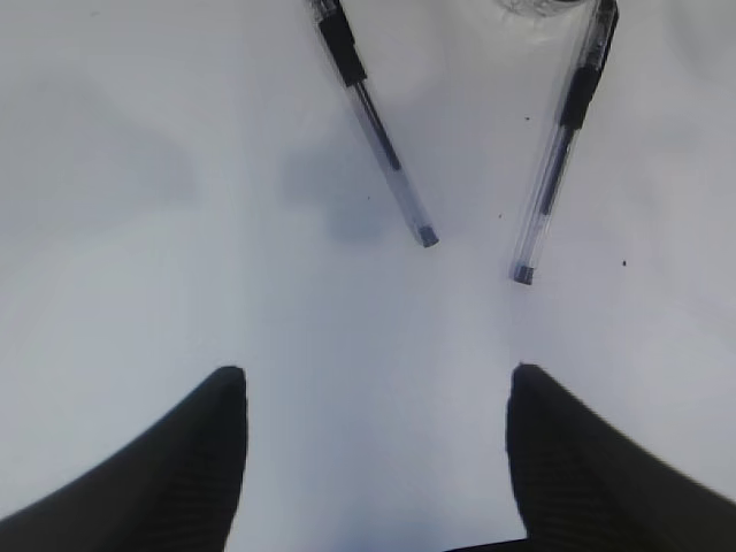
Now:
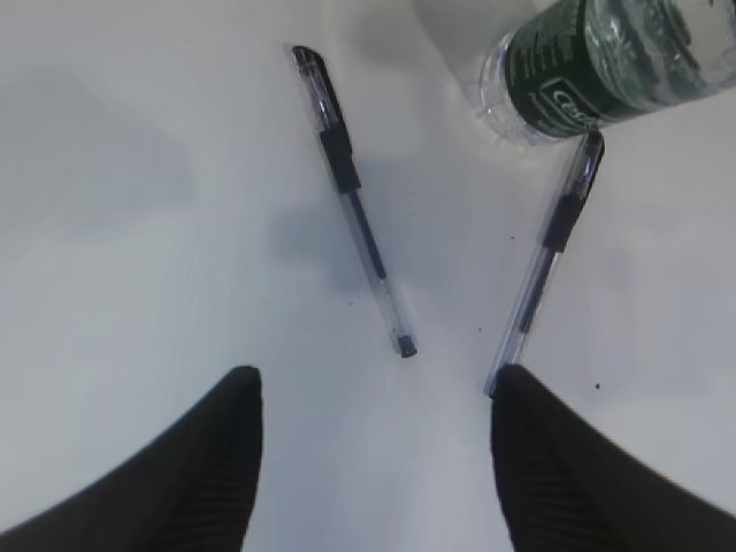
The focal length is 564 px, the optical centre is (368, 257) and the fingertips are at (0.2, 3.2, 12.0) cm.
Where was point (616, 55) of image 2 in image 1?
out of view
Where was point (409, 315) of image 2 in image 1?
[427, 205]
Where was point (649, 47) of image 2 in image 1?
out of view
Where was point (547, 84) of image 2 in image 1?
out of view
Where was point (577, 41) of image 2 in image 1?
out of view
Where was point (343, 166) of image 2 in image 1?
[347, 58]
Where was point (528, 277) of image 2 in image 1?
[546, 158]
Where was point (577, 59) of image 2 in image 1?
out of view
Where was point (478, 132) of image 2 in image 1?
[484, 10]
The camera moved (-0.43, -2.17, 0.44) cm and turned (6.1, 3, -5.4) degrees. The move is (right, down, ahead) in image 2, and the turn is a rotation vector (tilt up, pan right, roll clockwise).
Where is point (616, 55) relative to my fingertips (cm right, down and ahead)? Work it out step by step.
Match in image 1: out of view, so can't triangulate
Estimated depth ≈ 20.2 cm
Right of the camera ≈ 8.8 cm
Down from the camera ≈ -7.1 cm
From the fingertips = (right, down, depth) - fingertips = (8.8, -7.1, 20.2) - (0.2, 3.2, 12.0) = (8.6, -10.3, 8.2) cm
Between the fingers? no
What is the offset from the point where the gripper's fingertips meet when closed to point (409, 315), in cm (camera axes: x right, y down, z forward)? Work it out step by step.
Match in image 1: (427, 205)
Lens distortion: small
With the camera's turn undone = (427, 205) rotated by (-6.1, -3, 5.4) degrees = (399, 270)
Disparity in y = 270 - 315 = -45 px
Pixels from centre = 270 - 257 = 13 px
Depth = (focal length · move down - pixels from centre · move ahead) / disparity = (564 · (-2.17) - 13 · 0.44) / (-45) = (-1223.88 - 5.72) / (-45) = -1229.6 / (-45) = 27.3 cm
Right of the camera = (x - centre x) · depth / focal length = (409 - 368) · 27.3 / 564 = 2.0 cm
Down from the camera = (y - centre y) · depth / focal length = (315 - 257) · 27.3 / 564 = 2.8 cm
From the fingertips = (right, down, depth) - fingertips = (2.0, 2.8, 27.3) - (0.2, 3.2, 12.0) = (1.8, -0.4, 15.3) cm
Between the fingers? no
